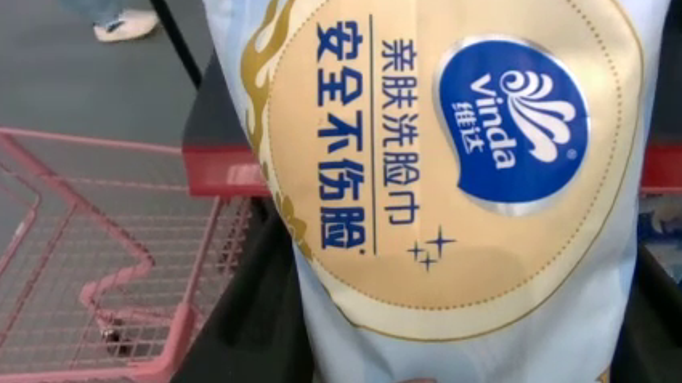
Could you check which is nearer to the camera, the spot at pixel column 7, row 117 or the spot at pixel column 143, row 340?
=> the spot at pixel column 143, row 340
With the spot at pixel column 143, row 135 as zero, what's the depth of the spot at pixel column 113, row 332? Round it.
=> -2 ft
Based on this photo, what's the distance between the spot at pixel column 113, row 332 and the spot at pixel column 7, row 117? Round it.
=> 4 ft
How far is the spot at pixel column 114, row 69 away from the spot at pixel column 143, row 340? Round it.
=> 4 ft
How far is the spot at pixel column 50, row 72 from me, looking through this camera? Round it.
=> 7 ft
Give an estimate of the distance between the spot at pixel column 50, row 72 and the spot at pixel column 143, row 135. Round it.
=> 2 ft
